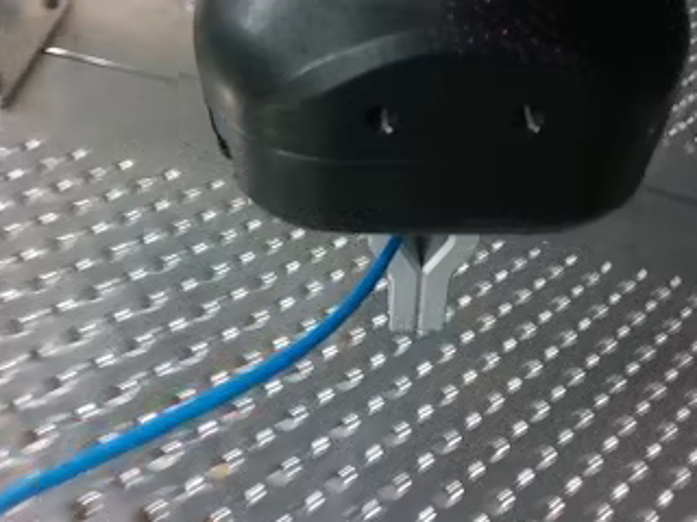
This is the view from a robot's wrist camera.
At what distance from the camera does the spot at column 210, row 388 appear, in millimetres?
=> 240
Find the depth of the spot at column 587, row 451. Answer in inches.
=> 10.2
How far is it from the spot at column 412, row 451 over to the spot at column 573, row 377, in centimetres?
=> 8.9
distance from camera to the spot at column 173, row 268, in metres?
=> 0.271
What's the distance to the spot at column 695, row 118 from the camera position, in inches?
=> 18.1
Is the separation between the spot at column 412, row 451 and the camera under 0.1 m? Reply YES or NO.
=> NO.
